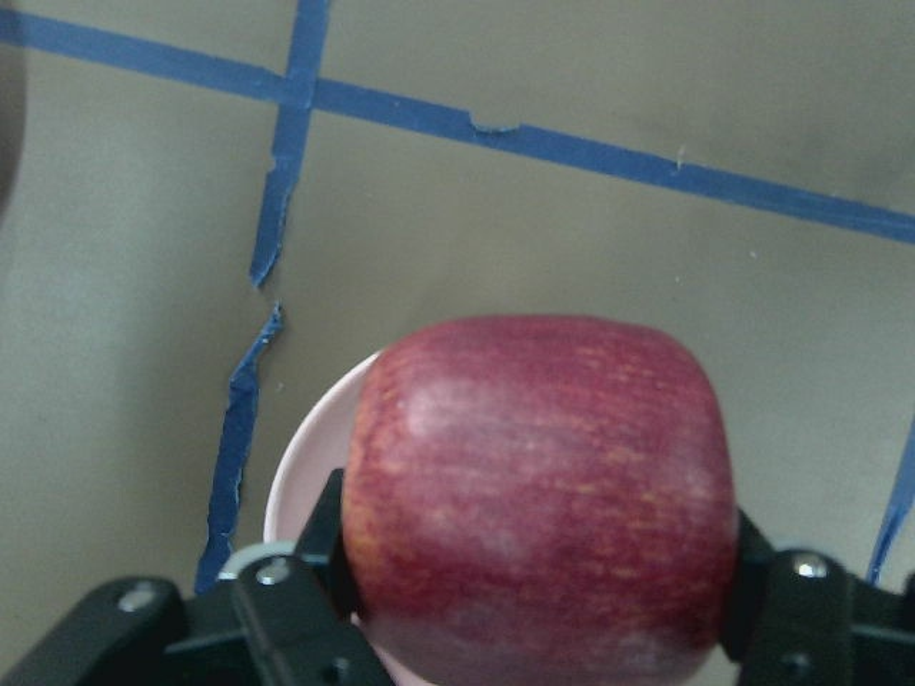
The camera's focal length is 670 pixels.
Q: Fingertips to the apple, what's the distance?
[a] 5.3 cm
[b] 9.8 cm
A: [a]
